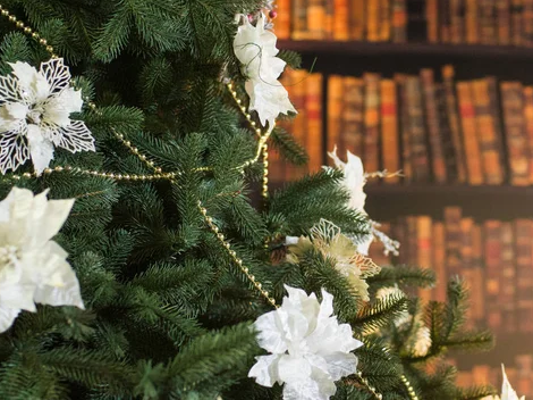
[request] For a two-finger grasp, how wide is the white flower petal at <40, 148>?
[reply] 4 centimetres
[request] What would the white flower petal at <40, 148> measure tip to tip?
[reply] 8 centimetres
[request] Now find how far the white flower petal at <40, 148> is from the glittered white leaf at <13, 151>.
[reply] 5 centimetres
